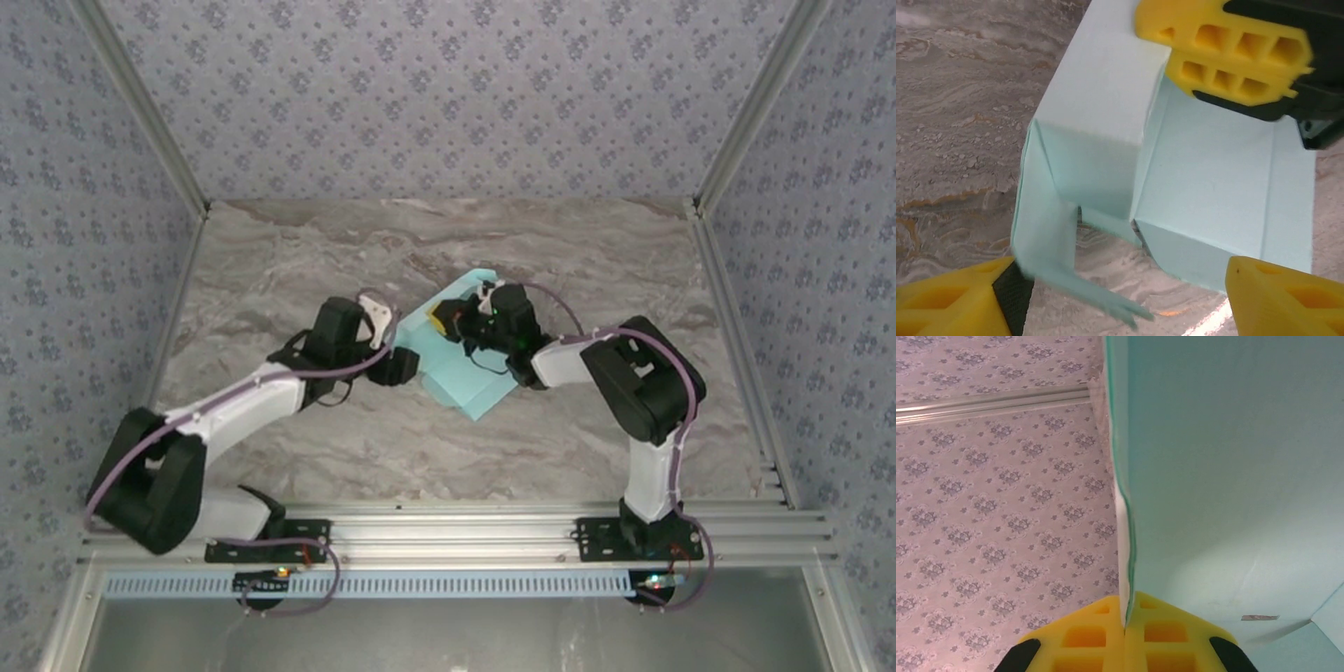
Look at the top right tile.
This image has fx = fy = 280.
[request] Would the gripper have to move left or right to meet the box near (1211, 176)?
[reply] Right.
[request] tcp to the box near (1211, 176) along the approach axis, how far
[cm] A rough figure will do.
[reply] 13 cm.
